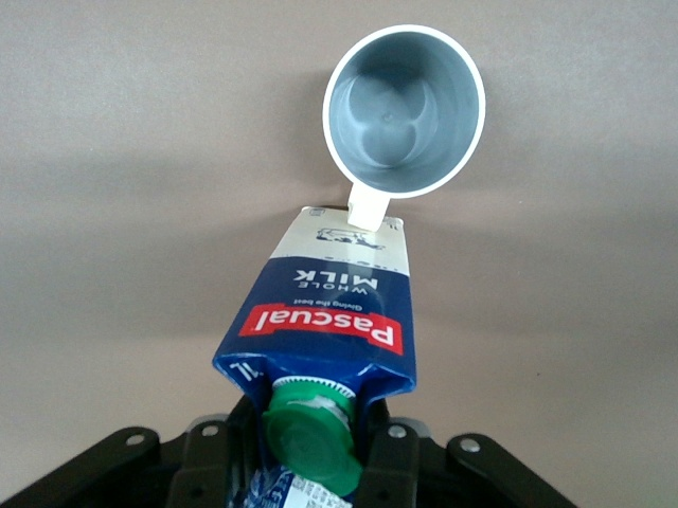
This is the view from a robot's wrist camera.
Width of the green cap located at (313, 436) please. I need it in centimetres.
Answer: 2.9 cm
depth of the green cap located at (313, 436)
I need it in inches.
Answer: 4.8 in
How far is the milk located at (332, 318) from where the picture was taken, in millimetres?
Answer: 143 mm
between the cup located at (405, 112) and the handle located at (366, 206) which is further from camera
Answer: the cup
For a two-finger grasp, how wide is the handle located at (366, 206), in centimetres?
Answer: 2.2 cm
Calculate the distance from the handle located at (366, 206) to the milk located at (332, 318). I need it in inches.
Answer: 3.9 in
